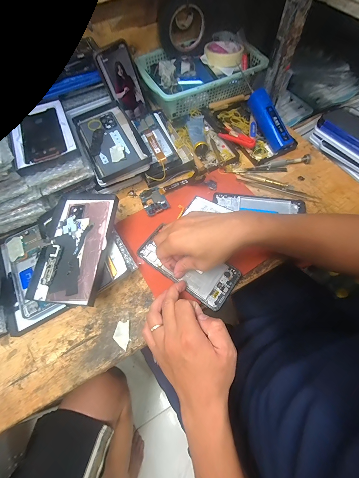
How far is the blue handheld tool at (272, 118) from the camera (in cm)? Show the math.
Edge pixels: (252, 92), (287, 151)
Real size across the view ≈ 14.4 cm
Size in the image = √((287 - 252)² + (151 - 92)²) = 69 px
Focal length ≈ 220 px
Depth = focal length × real size / size in the image = 220 × 14.4 / 69 = 45.9 cm
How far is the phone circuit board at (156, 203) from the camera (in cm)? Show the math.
Edge pixels: (148, 189), (159, 212)
Real size across the view ≈ 5.1 cm
Size in the image = √((159 - 148)² + (212 - 189)²) = 25 px
Depth = focal length × real size / size in the image = 220 × 5.1 / 25 = 44.9 cm
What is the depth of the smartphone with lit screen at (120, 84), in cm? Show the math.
Edge pixels: (107, 45), (138, 117)
Real size across the view ≈ 16.7 cm
Size in the image = √((138 - 107)² + (117 - 45)²) = 78 px
Depth = focal length × real size / size in the image = 220 × 16.7 / 78 = 47.1 cm
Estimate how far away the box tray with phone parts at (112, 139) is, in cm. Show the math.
Edge pixels: (99, 107), (128, 178)
Real size across the view ≈ 15.1 cm
Size in the image = √((128 - 99)² + (178 - 107)²) = 77 px
Depth = focal length × real size / size in the image = 220 × 15.1 / 77 = 43.1 cm
